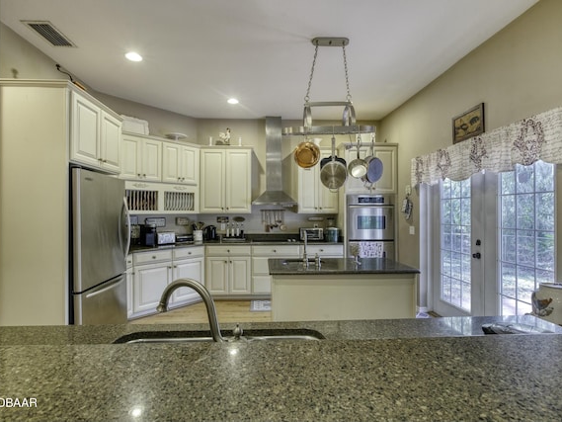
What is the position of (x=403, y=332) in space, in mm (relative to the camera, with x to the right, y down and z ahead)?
(451, 448, 1065)

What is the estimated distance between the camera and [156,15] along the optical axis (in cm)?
220

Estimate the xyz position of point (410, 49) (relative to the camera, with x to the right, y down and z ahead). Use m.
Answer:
(1.21, -1.51, 2.72)

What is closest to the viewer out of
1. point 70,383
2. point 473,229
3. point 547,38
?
point 70,383

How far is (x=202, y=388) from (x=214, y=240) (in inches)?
163

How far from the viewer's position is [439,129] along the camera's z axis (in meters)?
3.24

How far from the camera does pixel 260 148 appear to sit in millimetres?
4817

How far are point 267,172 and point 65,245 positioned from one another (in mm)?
3040

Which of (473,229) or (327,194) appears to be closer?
(473,229)

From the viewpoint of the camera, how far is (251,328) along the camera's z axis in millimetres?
1089

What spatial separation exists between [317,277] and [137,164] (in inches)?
109

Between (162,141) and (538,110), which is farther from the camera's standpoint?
(162,141)

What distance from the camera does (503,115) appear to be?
239cm

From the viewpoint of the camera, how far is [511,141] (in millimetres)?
2251

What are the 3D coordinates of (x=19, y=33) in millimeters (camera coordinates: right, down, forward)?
(-2238, -1519, 2381)

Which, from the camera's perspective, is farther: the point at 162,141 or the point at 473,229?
the point at 162,141

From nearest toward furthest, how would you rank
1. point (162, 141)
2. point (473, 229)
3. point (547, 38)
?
point (547, 38)
point (473, 229)
point (162, 141)

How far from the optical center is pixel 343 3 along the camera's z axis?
6.86 ft

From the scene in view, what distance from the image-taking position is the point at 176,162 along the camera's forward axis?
4051 mm

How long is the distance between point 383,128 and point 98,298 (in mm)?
4530

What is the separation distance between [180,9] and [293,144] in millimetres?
2941

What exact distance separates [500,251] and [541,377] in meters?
2.48

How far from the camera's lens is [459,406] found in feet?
1.43
